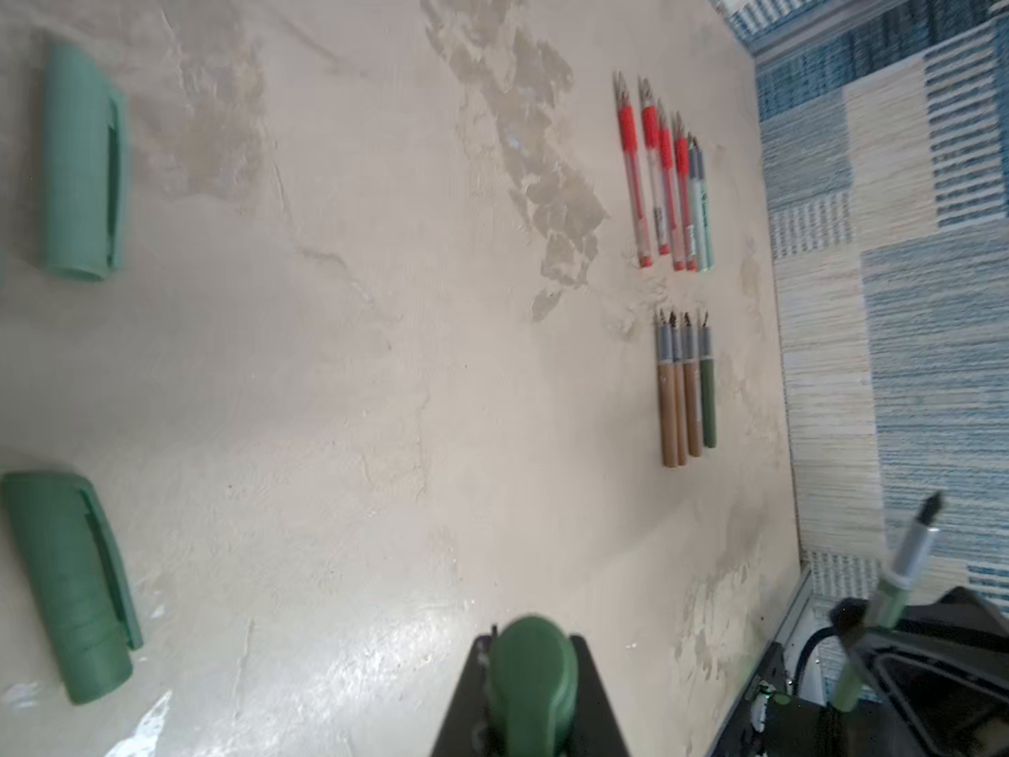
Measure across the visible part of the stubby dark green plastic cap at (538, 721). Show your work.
True span: about 1.2 cm
Edge pixels: (488, 718), (572, 723)
Span in the image = sqrt((572 - 488)^2 + (723 - 718)^2) = 84 px
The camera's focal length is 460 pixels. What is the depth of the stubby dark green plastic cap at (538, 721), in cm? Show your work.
Distance = focal length * true span / span in the image = 460 * 1.2 / 84 = 6.6 cm
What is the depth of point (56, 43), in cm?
13.1
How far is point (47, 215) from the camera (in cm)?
12.3
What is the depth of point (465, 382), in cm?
23.3
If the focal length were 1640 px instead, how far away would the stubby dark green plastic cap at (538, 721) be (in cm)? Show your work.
Distance = focal length * true span / span in the image = 1640 * 1.2 / 84 = 23.4 cm
